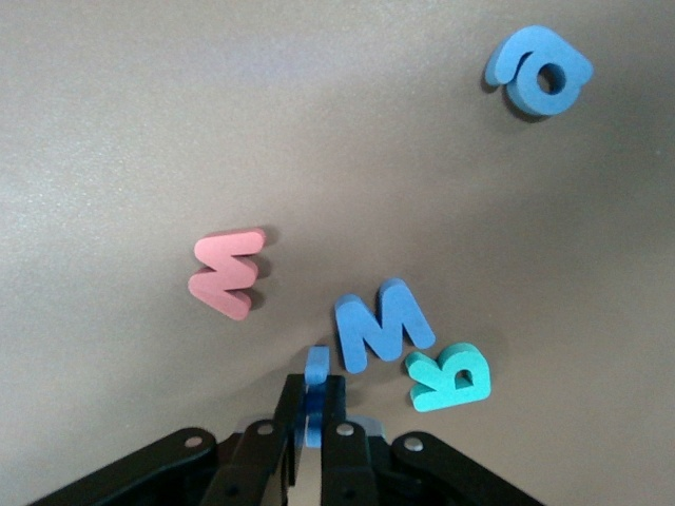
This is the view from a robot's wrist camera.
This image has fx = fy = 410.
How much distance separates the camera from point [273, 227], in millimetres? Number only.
156
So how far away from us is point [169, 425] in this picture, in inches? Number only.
6.9
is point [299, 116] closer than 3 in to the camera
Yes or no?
No
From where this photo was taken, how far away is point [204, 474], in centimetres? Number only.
10.6
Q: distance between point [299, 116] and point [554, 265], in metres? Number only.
0.119
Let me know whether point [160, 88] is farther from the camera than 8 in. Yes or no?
No
